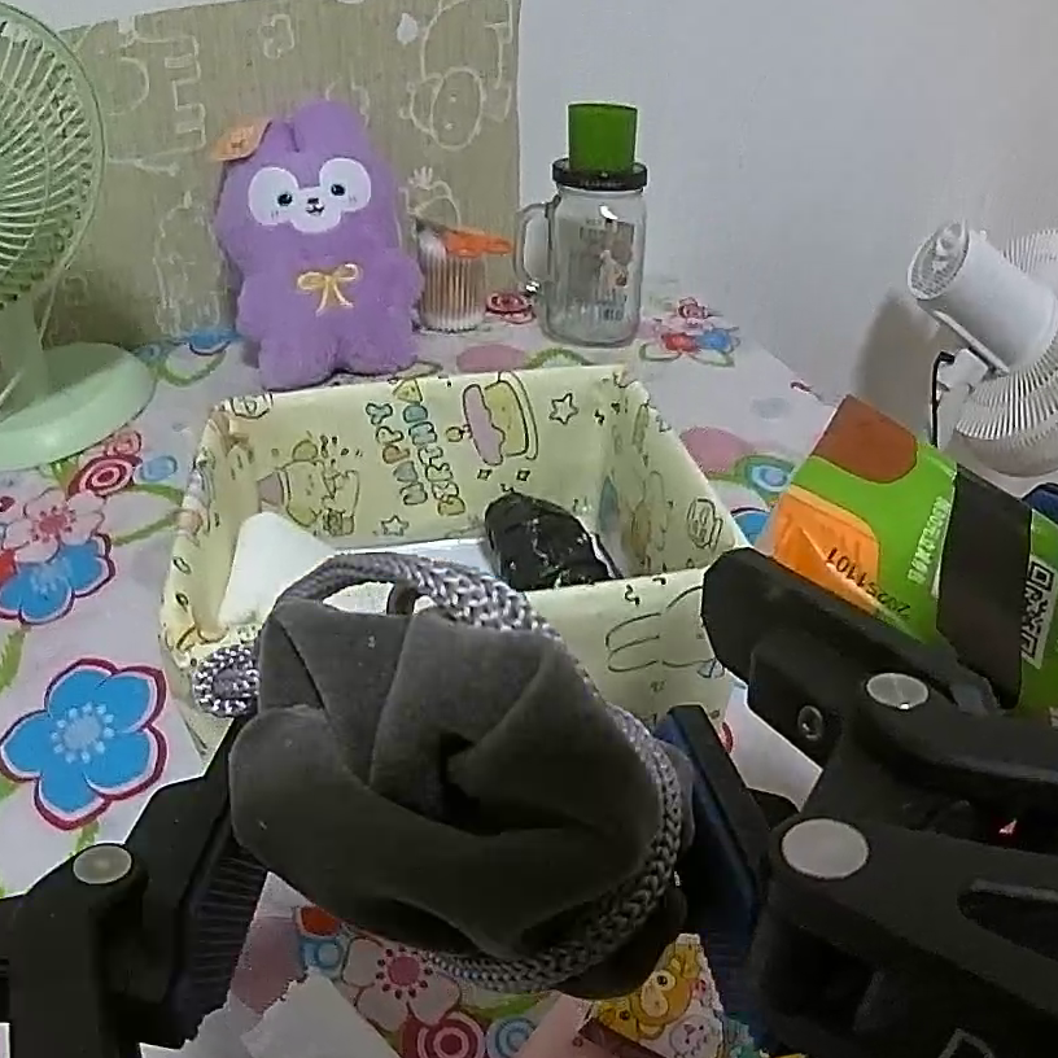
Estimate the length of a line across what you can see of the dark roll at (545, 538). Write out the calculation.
Physical span ~ 4.8 cm
Edge pixels: (484, 546), (590, 533)
Span in pixels = sqrt((590 - 484)**2 + (546 - 533)**2) = 107 px
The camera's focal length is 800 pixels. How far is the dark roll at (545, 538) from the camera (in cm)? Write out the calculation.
Depth = focal length * physical span / span in pixels = 800 * 4.8 / 107 = 35.9 cm
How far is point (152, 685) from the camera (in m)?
0.335
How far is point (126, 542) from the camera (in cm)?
42.0
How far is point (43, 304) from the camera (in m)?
0.603
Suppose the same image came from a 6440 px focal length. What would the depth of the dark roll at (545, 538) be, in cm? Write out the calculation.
Depth = focal length * physical span / span in pixels = 6440 * 4.8 / 107 = 288.9 cm
